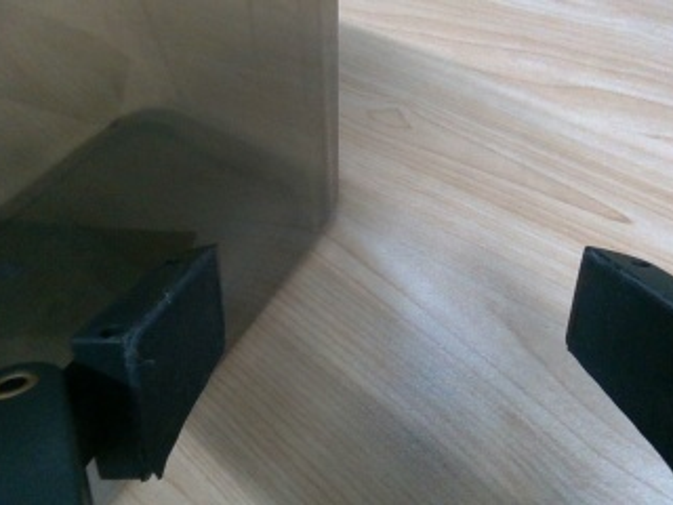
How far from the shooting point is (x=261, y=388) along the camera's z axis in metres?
0.14

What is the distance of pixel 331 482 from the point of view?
0.12m

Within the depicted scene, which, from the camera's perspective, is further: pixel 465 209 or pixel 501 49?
pixel 501 49

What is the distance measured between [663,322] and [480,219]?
9.8 cm

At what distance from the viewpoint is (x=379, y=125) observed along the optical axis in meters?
0.20

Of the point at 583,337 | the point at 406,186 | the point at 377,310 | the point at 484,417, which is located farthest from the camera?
the point at 406,186

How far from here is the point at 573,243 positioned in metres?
0.16

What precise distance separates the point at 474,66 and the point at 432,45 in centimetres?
2.6

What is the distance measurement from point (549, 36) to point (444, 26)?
0.05 m

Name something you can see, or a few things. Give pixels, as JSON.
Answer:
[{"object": "box wall", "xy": [116, 135]}]

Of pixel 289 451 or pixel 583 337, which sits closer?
pixel 583 337

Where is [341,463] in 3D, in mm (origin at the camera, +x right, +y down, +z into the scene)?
(2, 59, 127)

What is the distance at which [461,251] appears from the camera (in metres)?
0.16

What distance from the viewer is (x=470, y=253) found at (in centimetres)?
16.0

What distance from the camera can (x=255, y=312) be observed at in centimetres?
15.6

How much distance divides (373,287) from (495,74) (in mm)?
125

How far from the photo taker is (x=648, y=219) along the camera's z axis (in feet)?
0.52

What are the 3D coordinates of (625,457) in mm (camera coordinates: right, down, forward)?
(78, 55, 120)
